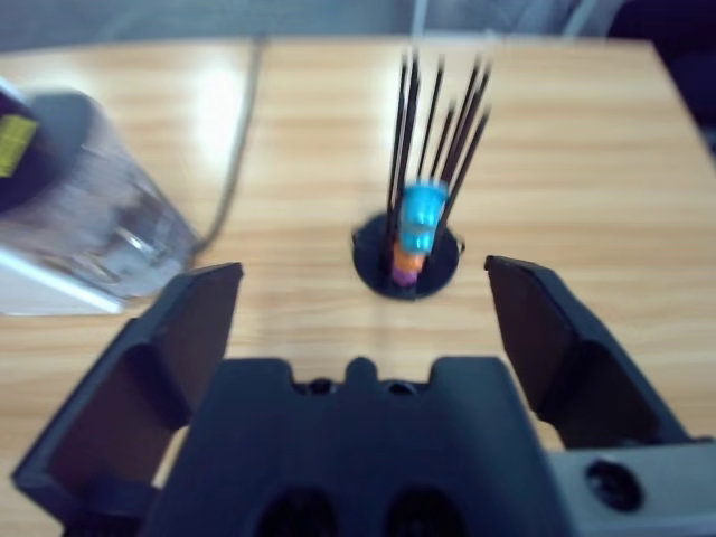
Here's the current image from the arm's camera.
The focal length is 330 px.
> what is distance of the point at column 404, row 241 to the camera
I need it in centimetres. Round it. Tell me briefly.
Roughly 25cm from the viewpoint.
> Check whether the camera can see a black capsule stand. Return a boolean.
true
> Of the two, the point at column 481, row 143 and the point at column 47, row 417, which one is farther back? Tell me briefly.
The point at column 481, row 143 is further.
